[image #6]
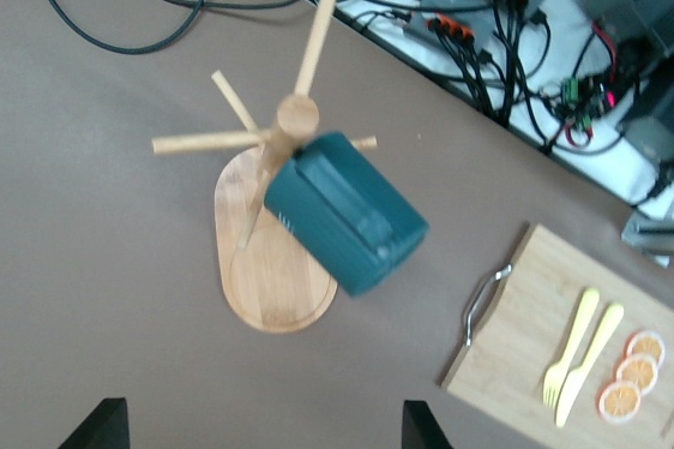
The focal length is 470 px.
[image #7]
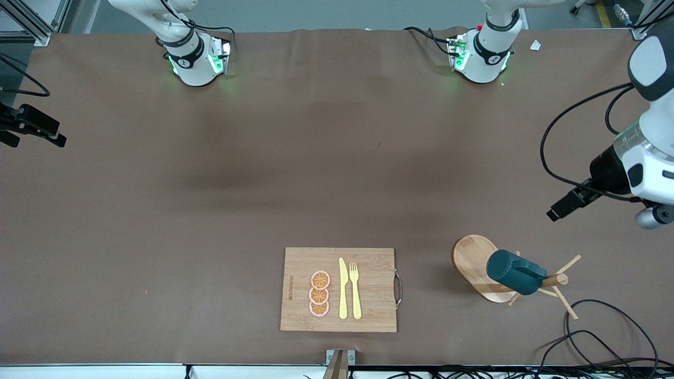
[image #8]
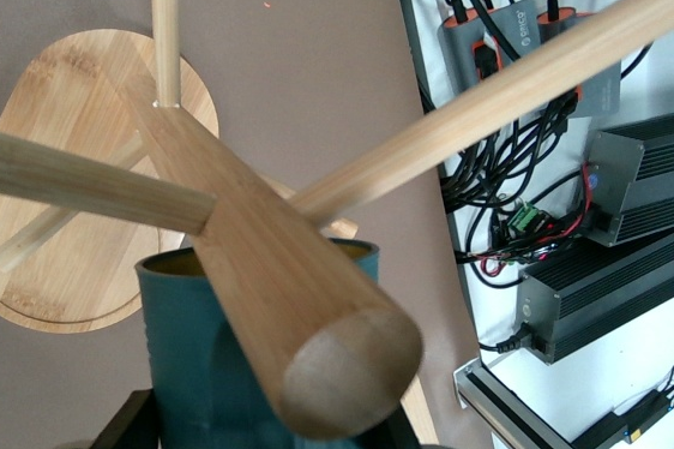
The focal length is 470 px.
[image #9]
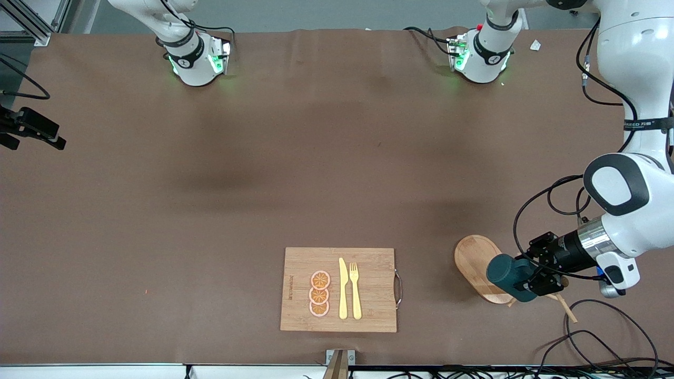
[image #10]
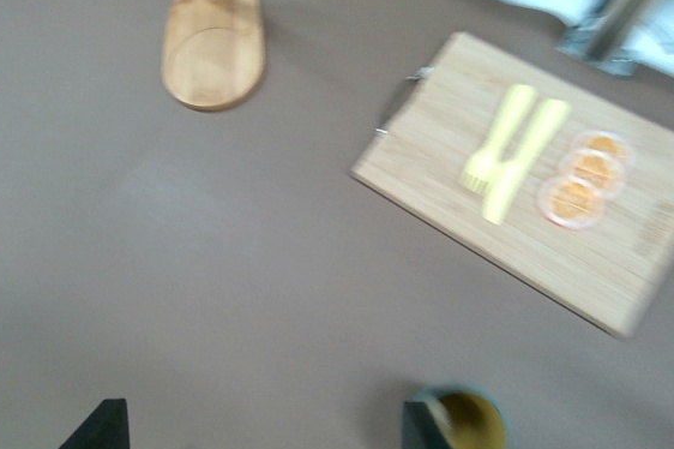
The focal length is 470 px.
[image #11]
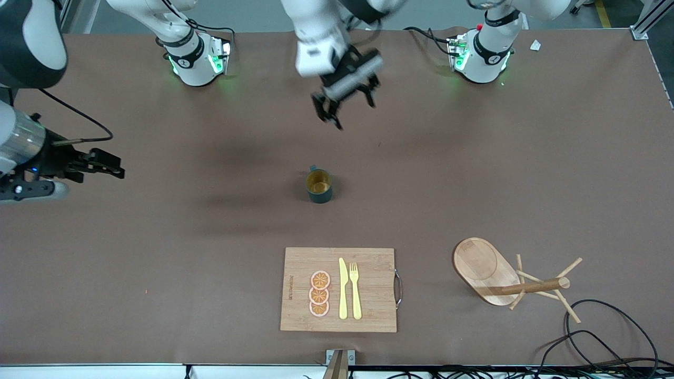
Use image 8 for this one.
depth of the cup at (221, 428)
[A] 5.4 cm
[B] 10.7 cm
[B] 10.7 cm
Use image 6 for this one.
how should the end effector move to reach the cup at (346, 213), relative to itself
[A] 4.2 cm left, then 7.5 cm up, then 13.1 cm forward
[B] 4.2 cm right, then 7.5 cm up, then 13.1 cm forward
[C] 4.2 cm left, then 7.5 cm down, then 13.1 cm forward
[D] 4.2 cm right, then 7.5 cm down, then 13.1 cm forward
[B] 4.2 cm right, then 7.5 cm up, then 13.1 cm forward
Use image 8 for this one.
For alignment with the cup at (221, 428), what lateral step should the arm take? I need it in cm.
0.6 cm left
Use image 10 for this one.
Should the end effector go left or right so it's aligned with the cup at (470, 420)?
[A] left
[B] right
[B] right
